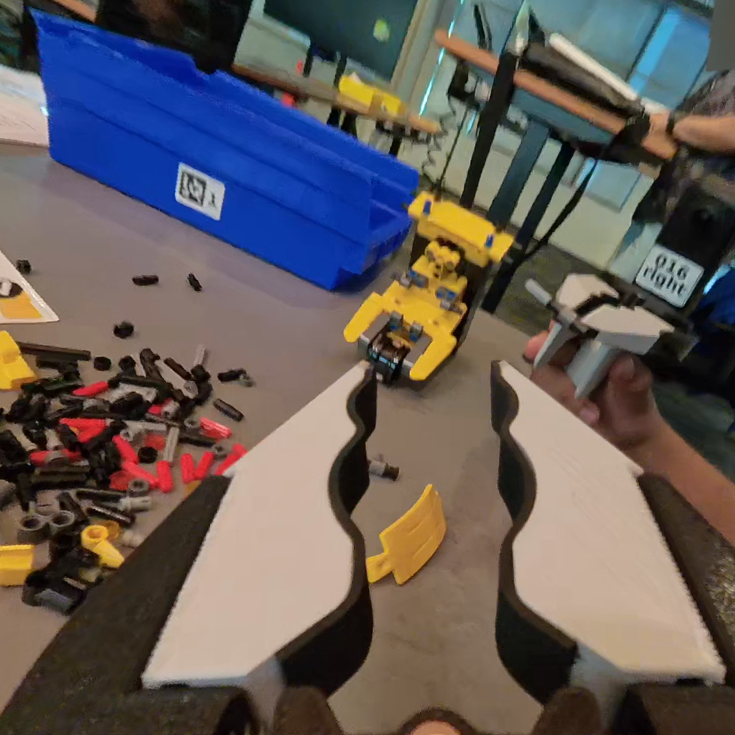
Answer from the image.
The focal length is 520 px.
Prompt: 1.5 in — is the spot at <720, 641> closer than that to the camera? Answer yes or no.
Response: No.

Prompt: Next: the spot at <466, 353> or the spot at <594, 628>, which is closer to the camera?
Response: The spot at <594, 628>.

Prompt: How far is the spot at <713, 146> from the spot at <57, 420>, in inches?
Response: About 68 in.

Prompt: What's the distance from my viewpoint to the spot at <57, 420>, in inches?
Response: About 9 in.

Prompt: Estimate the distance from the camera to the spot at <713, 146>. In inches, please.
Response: About 56 in.

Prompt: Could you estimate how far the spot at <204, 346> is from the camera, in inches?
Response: About 13 in.

